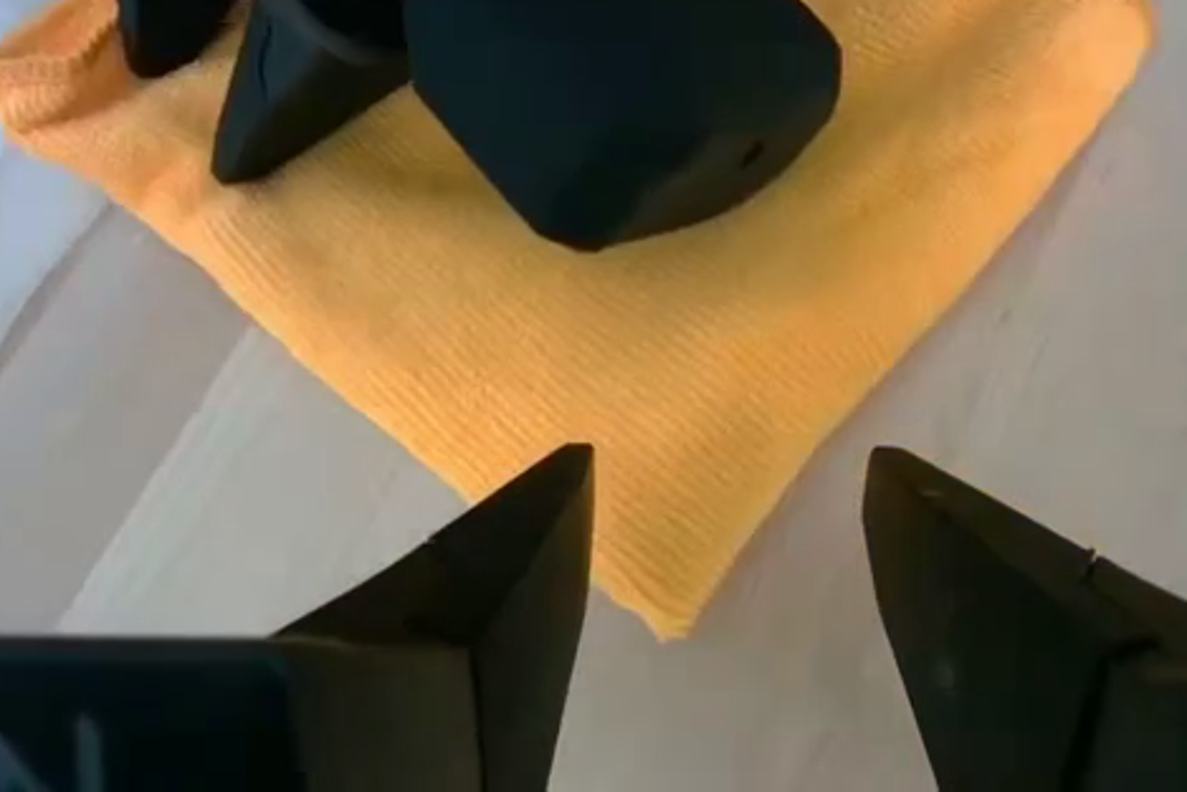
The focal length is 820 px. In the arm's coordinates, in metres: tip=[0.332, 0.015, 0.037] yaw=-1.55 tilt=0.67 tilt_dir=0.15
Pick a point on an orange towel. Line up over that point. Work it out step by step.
Orange towel: at (687, 347)
Where the gripper would land: (736, 518)
Error right in the picture ≈ -0.008 m
Error up in the picture ≈ 0.030 m
Picture right, in the arm's axes = (cos(yaw), sin(yaw)) = (cos(-1.55), sin(-1.55)) = (0.021, -1.000)
Picture up, in the arm's axes = (-sin(yaw), cos(yaw)) = (1.000, 0.021)
Move = error right · picture right + error up · picture up = -0.008 · (0.021, -1.000) + 0.030 · (1.000, 0.021) = (0.030, 0.009) m
Target = tip + move = (0.332, 0.015) + (0.030, 0.009) = (0.362, 0.024) m
Distance to move = √(0.030² + 0.009²) = 0.031 m
Lined up to begin with (within 0.02 m)? 0.031 ≥ 0.02, so no
